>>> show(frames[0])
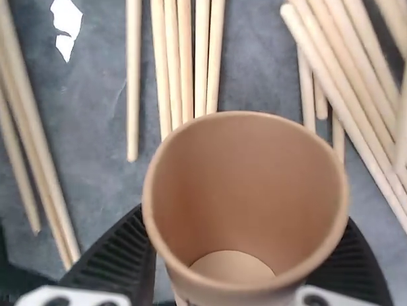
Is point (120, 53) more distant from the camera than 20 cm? No
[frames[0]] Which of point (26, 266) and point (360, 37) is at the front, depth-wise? Point (360, 37)
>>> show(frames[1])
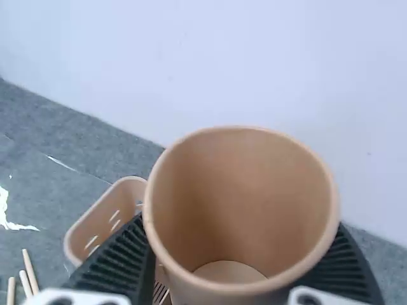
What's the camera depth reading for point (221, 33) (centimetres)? Approximately 31.3 cm
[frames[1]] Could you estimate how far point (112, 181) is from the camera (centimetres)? Approximately 40.1 cm
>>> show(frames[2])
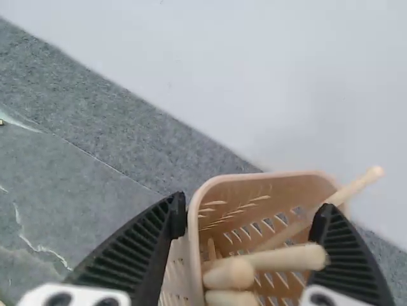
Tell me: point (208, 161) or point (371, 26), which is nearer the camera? Point (371, 26)
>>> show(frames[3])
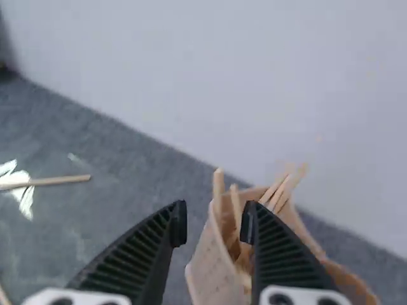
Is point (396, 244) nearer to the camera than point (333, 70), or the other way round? Point (333, 70)
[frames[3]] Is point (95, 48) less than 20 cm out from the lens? No
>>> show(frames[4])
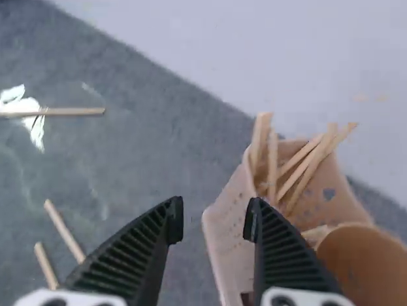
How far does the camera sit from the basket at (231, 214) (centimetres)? Approximately 26.2 cm
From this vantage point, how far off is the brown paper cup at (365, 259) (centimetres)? Approximately 19.9 cm
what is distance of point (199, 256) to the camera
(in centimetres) Approximately 32.3 cm
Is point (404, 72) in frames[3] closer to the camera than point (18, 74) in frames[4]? Yes
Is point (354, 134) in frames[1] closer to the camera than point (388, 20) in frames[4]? No
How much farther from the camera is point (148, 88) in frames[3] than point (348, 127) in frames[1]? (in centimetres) 6.0 cm
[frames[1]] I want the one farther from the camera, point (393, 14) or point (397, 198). Point (397, 198)
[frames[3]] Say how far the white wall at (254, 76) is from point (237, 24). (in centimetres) Approximately 5.8 cm
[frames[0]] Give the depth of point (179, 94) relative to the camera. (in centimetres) Approximately 14.7 cm
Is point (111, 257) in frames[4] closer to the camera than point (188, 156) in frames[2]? Yes
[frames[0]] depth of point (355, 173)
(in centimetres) Approximately 17.7 cm
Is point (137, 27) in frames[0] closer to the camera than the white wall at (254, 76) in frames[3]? Yes
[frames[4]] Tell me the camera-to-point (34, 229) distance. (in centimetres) Approximately 30.0 cm
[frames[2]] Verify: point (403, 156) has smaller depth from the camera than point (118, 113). Yes
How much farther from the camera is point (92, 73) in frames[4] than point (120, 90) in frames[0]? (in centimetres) 24.5 cm
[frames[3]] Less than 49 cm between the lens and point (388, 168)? Yes
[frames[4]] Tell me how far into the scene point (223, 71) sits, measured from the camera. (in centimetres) Approximately 37.3 cm
